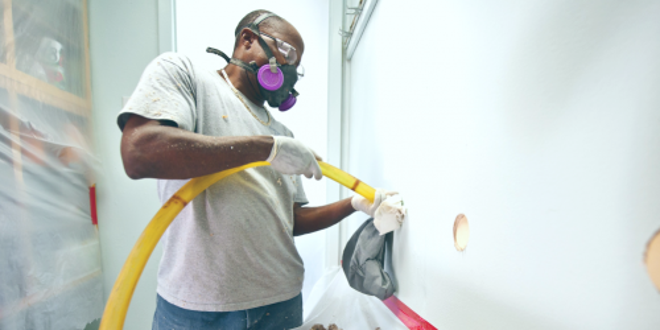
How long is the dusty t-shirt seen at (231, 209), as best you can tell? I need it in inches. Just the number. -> 30.0
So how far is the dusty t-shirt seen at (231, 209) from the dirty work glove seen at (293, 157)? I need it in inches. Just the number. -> 9.9
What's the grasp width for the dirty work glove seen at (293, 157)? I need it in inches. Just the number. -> 3.7
